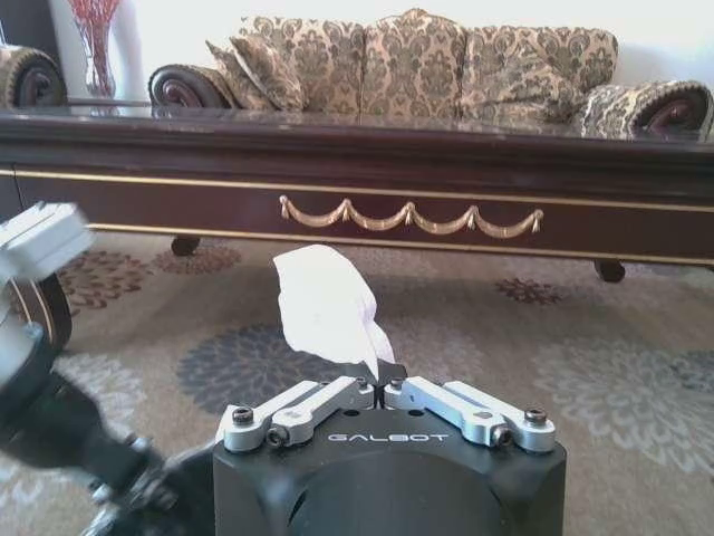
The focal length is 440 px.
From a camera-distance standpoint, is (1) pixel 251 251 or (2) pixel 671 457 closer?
(2) pixel 671 457

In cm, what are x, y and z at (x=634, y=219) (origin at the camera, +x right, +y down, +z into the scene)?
(47.5, -8.7, 72.9)

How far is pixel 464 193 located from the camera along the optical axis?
0.734 meters

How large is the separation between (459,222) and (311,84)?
1.799m

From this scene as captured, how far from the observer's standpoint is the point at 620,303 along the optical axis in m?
1.332

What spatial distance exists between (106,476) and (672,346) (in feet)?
4.168

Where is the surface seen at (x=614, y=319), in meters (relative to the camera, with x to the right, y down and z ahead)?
(0.740, 0.138, 1.222)

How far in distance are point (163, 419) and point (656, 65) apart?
2936 mm

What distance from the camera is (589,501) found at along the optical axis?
649mm

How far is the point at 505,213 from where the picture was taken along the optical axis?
2.437 feet

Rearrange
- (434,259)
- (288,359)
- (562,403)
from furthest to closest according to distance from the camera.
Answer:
(434,259), (288,359), (562,403)

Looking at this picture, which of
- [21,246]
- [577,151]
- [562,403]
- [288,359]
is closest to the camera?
[21,246]

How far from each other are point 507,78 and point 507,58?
0.416ft

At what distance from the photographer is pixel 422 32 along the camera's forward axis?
2.225 metres

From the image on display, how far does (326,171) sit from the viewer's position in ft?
2.415

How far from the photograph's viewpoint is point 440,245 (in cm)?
77.5

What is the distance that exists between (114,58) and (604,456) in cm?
309.7

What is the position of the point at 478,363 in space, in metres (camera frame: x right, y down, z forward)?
(0.286, 0.210, 0.988)

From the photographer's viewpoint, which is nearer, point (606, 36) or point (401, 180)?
point (401, 180)

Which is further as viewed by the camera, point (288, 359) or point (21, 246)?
point (288, 359)

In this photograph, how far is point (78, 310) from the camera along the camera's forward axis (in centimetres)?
115.1

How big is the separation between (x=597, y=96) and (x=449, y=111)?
0.686 m

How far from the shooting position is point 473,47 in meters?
2.221
